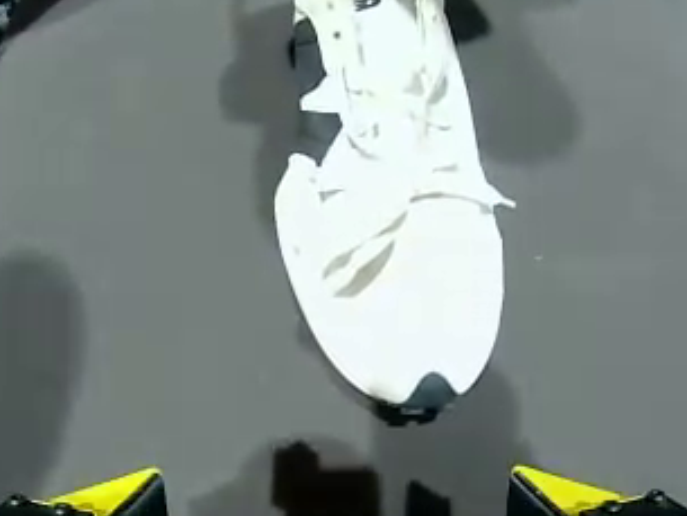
### How far does the camera sit from the spot at pixel (300, 512), in centimetres? Number only.
21.0

### How far is the sneaker located at (384, 172) from where the picture was taken, in centimetres? Number only.
19.9

### From where the camera sits, does the spot at pixel (658, 460) lie nearer than the spot at pixel (645, 271)? (Y/N)
Y.

### At what distance from the camera does the spot at pixel (327, 449) appear, in centimetres? Number only.
22.3

### Could you estimate how far the spot at pixel (147, 267) is from the camera, in centimetres? Number only.
26.6

### Give me the depth of the spot at pixel (138, 449). Give it in centimetres. Number only.
22.4

